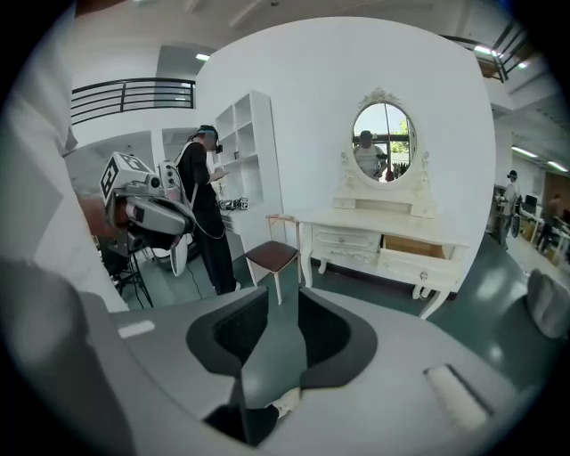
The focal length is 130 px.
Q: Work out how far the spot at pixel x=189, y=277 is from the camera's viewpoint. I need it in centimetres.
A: It's roughly 152.4 centimetres from the lens.
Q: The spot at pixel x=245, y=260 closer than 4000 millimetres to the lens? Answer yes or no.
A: yes
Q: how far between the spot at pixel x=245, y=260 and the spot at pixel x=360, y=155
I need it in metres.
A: My estimate is 1.783 metres.
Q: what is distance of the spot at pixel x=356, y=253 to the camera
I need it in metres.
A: Depth: 0.745 metres.
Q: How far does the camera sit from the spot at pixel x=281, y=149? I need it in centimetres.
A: It's about 130.6 centimetres away.
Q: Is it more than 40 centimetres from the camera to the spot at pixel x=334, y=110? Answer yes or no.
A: yes
